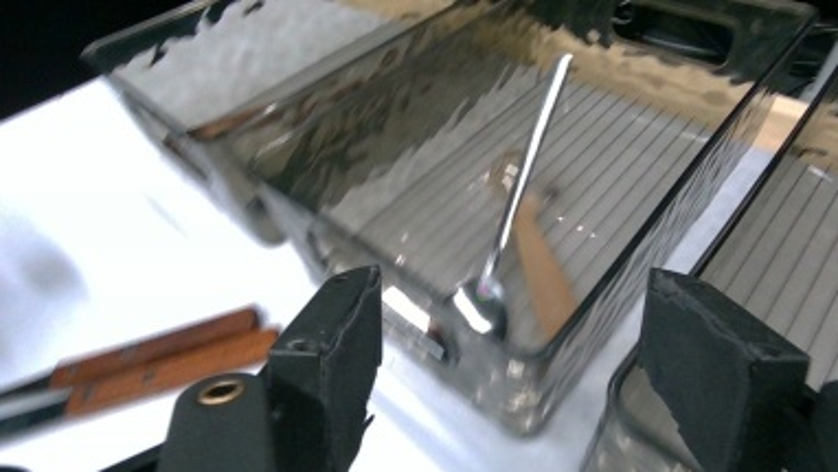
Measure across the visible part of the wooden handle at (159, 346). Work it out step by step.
Actual size: about 10.1 cm
Edges: (50, 379), (258, 317)
Apparent size = sqrt((258 - 50)^2 + (379 - 317)^2) = 217 px
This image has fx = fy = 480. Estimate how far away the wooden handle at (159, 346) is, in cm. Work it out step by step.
Distance from the camera = focal length * actual size / apparent size = 480 * 10.1 / 217 = 22.3 cm
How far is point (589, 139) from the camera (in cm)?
31.1
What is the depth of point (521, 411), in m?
0.177
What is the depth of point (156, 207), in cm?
31.0
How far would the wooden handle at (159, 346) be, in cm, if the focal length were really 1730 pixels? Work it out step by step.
Distance from the camera = focal length * actual size / apparent size = 1730 * 10.1 / 217 = 80.5 cm
